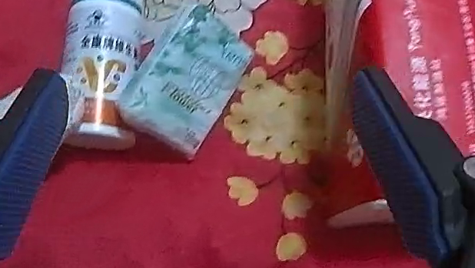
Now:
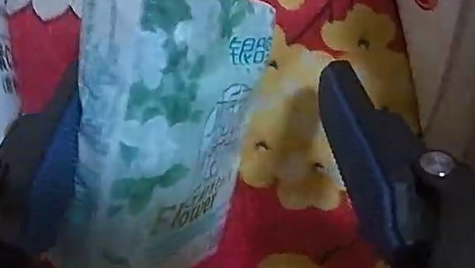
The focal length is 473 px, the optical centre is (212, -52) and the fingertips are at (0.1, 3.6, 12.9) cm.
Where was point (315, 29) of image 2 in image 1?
[281, 75]
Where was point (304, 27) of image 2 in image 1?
[276, 73]
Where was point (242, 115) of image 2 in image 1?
[220, 80]
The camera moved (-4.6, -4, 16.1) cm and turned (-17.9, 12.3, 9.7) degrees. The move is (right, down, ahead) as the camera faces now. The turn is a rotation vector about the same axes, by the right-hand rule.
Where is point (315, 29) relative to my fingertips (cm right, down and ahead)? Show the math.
In image 1: (281, 75)
Lens distortion: small
Without the rotation = (281, 75) rotated by (17.9, -12.3, -9.7) degrees = (185, -80)
Parallax in x = 185 - 315 = -130 px
Pixels from centre = 185 - 212 = -27 px
Depth = (focal length × move right - pixels from centre × move ahead) / parallax = (473 × (-4.6) - (-27) × 16.1) / (-130) = (-2175.8 - (-434.7)) / (-130) = -1741.1 / (-130) = 13.4 cm
Right of the camera = (x - centre x) × depth / focal length = (315 - 212) × 13.4 / 473 = 2.9 cm
Down from the camera = (y - centre y) × depth / focal length = (29 - (-52)) × 13.4 / 473 = 2.3 cm
From the fingertips = (right, down, depth) - fingertips = (2.9, 2.3, 13.4) - (0.1, 3.6, 12.9) = (2.8, -1.3, 0.5) cm
Between the fingers? maybe
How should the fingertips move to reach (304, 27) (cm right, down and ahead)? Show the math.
In image 1: (276, 73)
Lens distortion: small
Without the rotation = (276, 73) rotated by (17.9, -12.3, -9.7) degrees = (180, -81)
Parallax in x = 180 - 304 = -124 px
Pixels from centre = 180 - 212 = -32 px
Depth = (focal length × move right - pixels from centre × move ahead) / parallax = (473 × (-4.6) - (-32) × 16.1) / (-124) = (-2175.8 - (-515.2)) / (-124) = -1660.6 / (-124) = 13.4 cm
Right of the camera = (x - centre x) × depth / focal length = (304 - 212) × 13.4 / 473 = 2.6 cm
Down from the camera = (y - centre y) × depth / focal length = (27 - (-52)) × 13.4 / 473 = 2.2 cm
From the fingertips = (right, down, depth) - fingertips = (2.6, 2.2, 13.4) - (0.1, 3.6, 12.9) = (2.5, -1.4, 0.5) cm
Between the fingers? maybe
